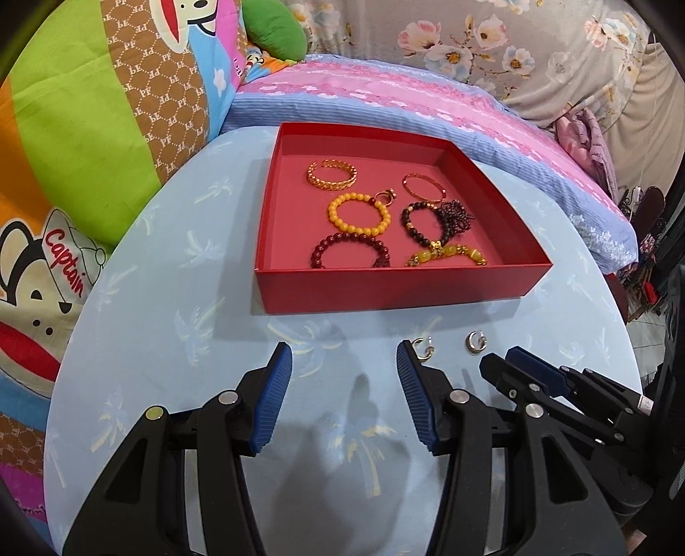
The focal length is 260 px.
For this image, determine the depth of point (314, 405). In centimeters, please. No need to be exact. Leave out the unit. 15
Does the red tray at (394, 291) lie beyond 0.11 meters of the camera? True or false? True.
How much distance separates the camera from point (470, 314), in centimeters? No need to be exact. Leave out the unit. 20
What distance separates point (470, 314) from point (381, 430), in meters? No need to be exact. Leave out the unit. 0.12
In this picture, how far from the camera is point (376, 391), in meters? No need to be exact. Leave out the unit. 0.16
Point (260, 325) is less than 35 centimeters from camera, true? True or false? True.
